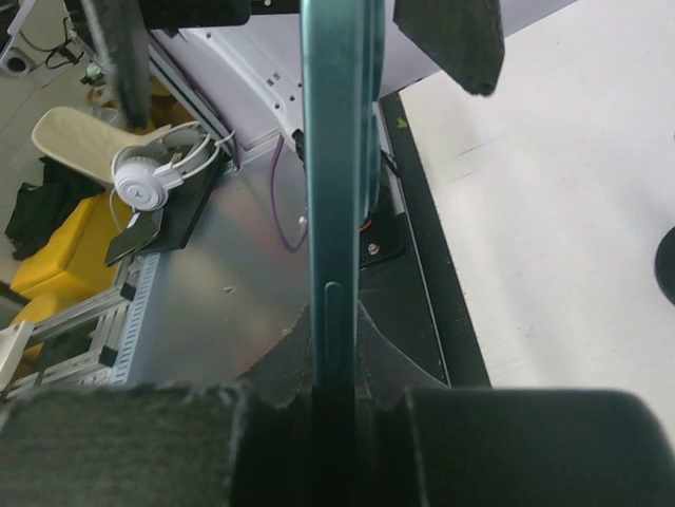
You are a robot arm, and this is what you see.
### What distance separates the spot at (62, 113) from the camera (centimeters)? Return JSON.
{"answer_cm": 127.8}

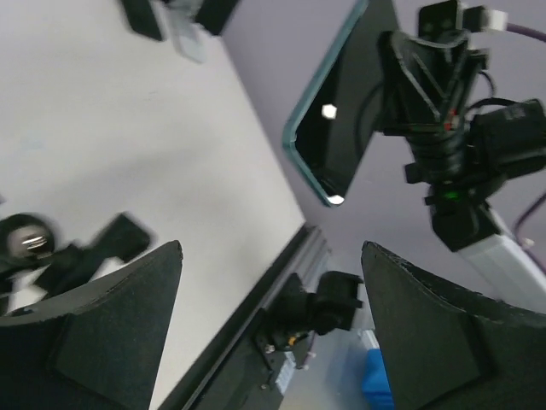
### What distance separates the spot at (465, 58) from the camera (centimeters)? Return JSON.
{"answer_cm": 28.5}

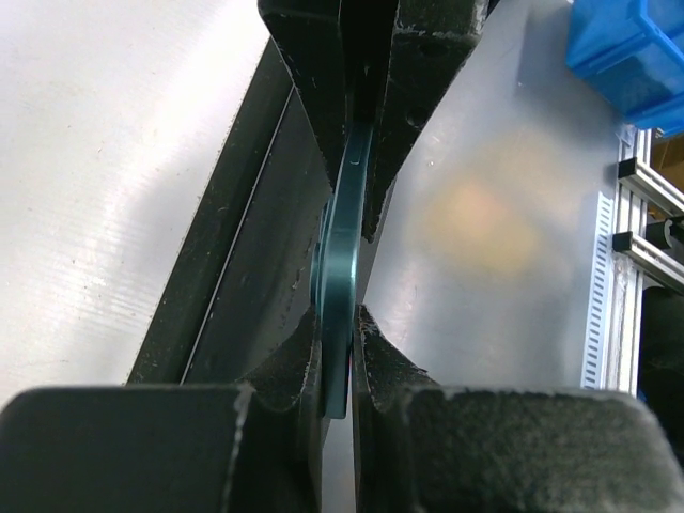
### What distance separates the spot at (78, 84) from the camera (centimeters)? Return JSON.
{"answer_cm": 30.9}

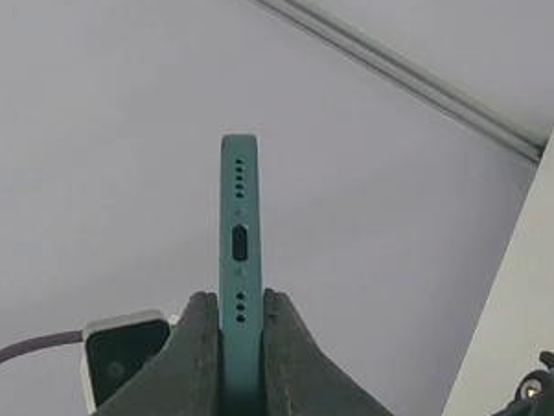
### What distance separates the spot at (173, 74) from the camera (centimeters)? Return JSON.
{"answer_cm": 96.2}

